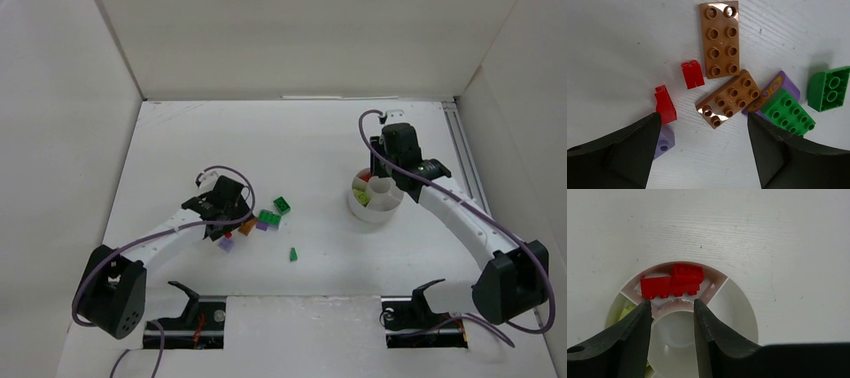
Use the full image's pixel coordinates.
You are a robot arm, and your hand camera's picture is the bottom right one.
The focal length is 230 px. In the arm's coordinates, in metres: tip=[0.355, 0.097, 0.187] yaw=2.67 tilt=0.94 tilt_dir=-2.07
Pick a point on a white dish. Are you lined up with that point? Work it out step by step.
White dish: pixel (740, 308)
Where the gripper would land if lowered straight down: (673, 299)
Offset right in the picture ≈ 0.065 m
Offset up in the picture ≈ -0.009 m
Picture right, in the arm's axes = (cos(yaw), sin(yaw)) = (cos(2.67), sin(2.67)) = (-0.891, 0.454)
Picture up, in the arm's axes = (-sin(yaw), cos(yaw)) = (-0.454, -0.891)
Move = offset right × picture right + offset up × picture up = 0.065 × (-0.891, 0.454) + (-0.009) × (-0.454, -0.891) = (-0.054, 0.038) m
New position = tip + move = (0.355, 0.097) + (-0.054, 0.038) = (0.301, 0.135) m
Length of the move = √((-0.054)² + 0.038²) = 0.066 m
Lined up (within 0.02 m)? 0.066 ≥ 0.02, so no
